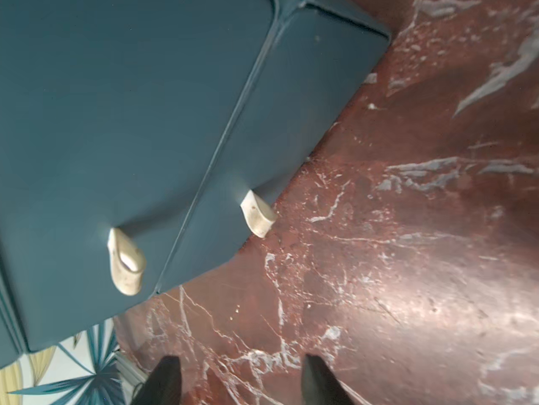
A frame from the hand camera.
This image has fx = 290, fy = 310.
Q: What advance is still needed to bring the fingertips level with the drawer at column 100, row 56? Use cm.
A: 0.6 cm.
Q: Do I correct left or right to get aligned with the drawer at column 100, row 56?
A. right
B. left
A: B. left
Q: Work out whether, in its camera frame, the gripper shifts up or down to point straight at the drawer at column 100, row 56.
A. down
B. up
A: B. up
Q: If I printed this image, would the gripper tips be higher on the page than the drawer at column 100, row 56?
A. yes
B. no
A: B. no
